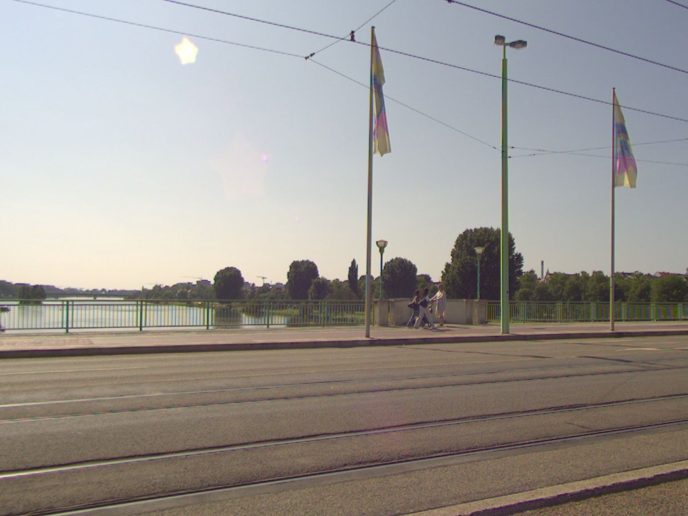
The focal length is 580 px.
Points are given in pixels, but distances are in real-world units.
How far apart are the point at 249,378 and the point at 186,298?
13127mm

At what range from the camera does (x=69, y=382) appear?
810 cm

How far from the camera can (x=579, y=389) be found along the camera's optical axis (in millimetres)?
8245

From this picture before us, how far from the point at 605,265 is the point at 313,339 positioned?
1413cm

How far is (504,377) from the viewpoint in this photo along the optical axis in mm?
9151

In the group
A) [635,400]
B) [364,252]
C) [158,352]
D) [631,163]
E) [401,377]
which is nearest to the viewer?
[635,400]

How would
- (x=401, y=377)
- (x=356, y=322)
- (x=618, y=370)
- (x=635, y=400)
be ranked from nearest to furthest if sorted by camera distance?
(x=635, y=400) → (x=401, y=377) → (x=618, y=370) → (x=356, y=322)

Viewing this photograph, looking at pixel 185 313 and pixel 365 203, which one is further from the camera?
pixel 185 313

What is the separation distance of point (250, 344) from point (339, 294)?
25.7ft

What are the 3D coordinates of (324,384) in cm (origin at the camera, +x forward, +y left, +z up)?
(832, 29, -175)

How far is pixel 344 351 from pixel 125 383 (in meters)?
6.81

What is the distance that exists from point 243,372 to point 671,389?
6.43 m

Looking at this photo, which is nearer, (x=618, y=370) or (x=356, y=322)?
(x=618, y=370)

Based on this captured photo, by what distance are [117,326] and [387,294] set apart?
1115 cm

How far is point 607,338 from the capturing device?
19322 mm

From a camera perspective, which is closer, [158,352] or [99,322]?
[158,352]

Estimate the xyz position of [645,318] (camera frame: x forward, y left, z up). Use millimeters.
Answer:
(30389, -15643, -3010)

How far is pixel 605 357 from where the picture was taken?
486 inches

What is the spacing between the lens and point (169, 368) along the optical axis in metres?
10.9

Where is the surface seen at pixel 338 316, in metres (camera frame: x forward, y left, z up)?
(23.83, 0.23, -2.34)

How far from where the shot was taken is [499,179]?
22208mm

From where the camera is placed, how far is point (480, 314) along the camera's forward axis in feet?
89.1

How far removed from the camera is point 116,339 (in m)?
15.0
